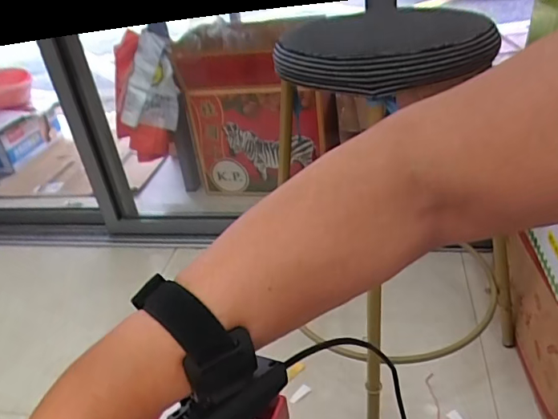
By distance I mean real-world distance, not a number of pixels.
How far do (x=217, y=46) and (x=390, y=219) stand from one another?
1.420 meters

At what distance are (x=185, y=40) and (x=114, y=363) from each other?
1508mm

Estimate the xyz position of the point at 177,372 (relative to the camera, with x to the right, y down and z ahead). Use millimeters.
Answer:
(-48, 77, 229)

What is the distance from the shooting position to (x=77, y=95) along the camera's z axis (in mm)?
1274

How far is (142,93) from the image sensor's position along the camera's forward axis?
1.475 m

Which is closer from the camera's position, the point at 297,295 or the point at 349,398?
the point at 297,295

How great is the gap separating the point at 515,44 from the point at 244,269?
1.605 m

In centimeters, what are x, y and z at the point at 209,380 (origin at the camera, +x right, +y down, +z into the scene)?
(-3.5, 8.5, 24.0)

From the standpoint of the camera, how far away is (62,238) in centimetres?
153.7

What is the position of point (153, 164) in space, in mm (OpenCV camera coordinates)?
(-470, -167, 1807)

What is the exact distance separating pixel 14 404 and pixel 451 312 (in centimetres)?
96.3

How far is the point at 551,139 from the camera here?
221 millimetres

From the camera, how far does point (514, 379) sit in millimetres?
925

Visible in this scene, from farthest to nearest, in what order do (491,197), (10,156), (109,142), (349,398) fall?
1. (10,156)
2. (109,142)
3. (349,398)
4. (491,197)

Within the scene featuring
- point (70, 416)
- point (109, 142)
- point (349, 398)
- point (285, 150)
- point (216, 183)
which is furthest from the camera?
point (216, 183)

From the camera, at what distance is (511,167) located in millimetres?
236

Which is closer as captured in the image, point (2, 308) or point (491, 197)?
point (491, 197)

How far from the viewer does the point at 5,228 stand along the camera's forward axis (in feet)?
5.320

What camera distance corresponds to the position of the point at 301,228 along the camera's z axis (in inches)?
10.18

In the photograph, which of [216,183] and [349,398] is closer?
[349,398]

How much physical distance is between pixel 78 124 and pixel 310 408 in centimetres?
93.6

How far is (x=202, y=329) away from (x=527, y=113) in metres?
0.188

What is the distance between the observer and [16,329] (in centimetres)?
115.5
